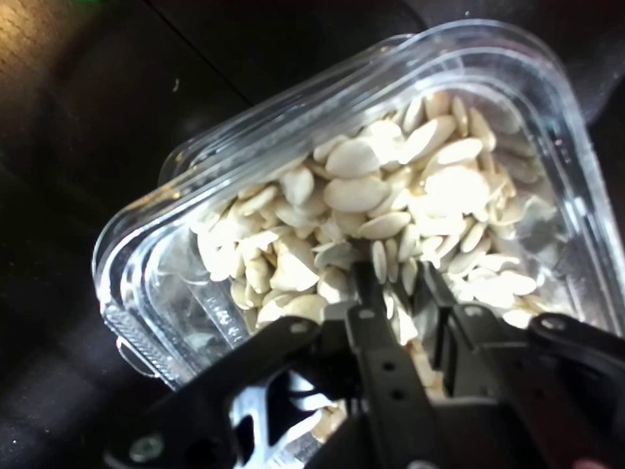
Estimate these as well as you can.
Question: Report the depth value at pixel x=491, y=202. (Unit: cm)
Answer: 15.1 centimeters

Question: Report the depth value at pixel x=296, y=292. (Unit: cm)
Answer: 17.0 centimeters

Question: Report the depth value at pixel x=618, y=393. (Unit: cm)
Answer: 10.5 centimeters

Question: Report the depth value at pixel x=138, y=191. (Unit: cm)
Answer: 19.6 centimeters

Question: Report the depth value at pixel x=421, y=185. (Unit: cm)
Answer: 14.7 centimeters

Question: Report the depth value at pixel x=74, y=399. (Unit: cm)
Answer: 24.5 centimeters

